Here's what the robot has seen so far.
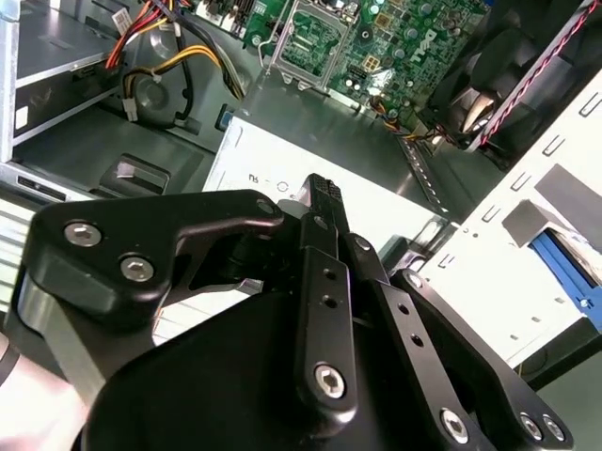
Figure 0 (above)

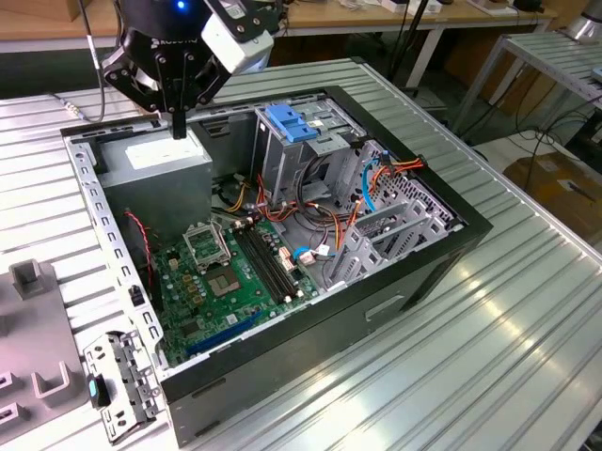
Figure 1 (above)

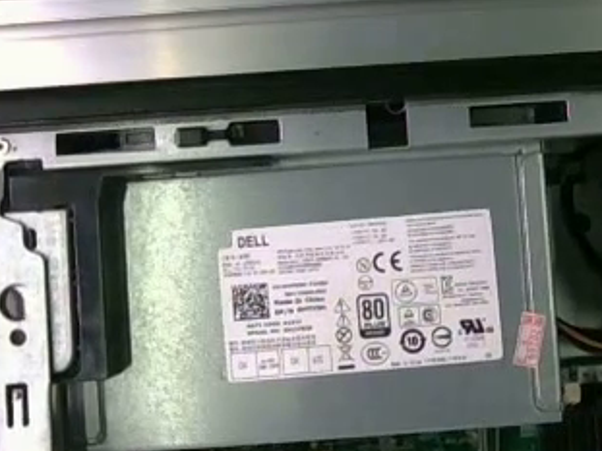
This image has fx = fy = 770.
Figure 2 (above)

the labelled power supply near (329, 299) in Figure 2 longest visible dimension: 4.7 inches.
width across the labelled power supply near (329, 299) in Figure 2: 3.0 inches.
